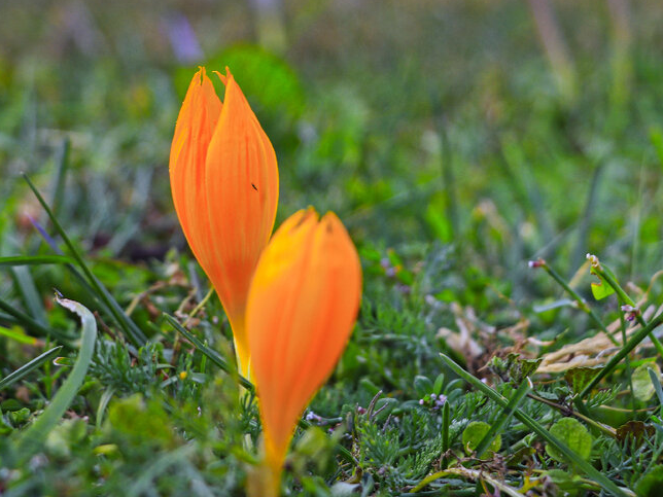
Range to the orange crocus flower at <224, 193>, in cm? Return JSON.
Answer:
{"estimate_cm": 18.2}
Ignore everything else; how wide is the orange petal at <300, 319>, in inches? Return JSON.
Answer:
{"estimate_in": 0.6}
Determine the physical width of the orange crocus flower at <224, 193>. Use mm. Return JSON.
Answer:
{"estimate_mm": 17}
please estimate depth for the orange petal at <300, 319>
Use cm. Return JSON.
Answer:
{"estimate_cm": 16.6}
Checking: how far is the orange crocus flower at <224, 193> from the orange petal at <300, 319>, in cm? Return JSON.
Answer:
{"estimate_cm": 2.6}
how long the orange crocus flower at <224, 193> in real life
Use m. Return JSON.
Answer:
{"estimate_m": 0.050}
